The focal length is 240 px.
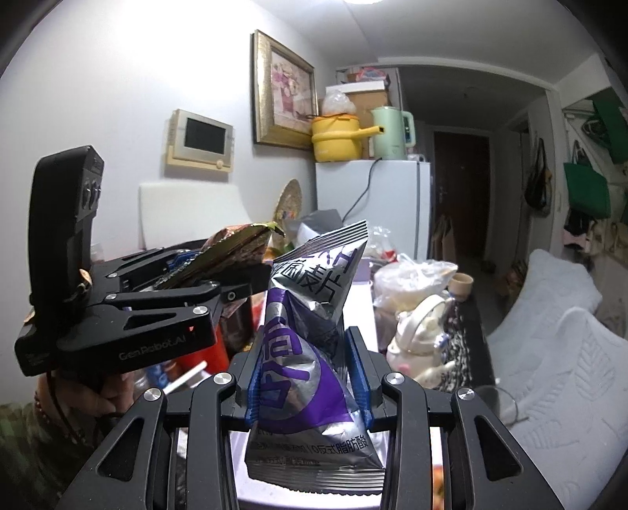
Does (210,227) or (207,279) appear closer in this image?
(207,279)

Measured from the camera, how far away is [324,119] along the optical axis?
887 mm

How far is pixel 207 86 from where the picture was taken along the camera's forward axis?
0.527 metres

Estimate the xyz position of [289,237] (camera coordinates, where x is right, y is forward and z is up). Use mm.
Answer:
(-61, 737, 92)

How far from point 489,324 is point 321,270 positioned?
2.271 meters

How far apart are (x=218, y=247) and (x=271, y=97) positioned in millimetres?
858

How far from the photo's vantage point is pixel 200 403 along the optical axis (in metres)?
0.064

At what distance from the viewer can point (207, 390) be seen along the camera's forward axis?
70mm

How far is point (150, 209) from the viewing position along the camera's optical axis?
0.468 m

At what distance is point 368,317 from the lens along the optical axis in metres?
0.452

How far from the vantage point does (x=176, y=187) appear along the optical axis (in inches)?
20.88

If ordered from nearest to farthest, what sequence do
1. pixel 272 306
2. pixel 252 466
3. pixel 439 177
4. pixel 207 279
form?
pixel 252 466 < pixel 272 306 < pixel 207 279 < pixel 439 177

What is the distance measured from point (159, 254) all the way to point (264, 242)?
0.096m

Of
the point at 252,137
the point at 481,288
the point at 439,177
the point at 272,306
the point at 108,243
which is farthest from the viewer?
the point at 439,177

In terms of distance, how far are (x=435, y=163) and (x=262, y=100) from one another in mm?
3307

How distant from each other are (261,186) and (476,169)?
3448 millimetres

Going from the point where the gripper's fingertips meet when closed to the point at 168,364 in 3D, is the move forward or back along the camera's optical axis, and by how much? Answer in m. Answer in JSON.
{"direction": "forward", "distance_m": 0.217}

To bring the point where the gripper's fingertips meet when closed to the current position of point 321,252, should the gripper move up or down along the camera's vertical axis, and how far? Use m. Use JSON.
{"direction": "up", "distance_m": 0.043}

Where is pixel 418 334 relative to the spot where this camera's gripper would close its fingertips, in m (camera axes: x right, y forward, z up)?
(0.164, 0.200, -0.064)

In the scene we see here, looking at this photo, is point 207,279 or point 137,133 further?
point 137,133

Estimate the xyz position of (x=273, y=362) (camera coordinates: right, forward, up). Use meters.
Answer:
(-0.012, 0.079, -0.033)

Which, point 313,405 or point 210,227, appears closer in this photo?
point 313,405

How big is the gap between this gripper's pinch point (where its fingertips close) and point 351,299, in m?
0.369

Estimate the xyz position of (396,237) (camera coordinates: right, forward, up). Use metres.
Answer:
(0.377, 0.993, 0.129)

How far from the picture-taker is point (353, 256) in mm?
104

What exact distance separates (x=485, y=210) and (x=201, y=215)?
3.742 metres

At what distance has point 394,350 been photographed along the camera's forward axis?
35.8 cm
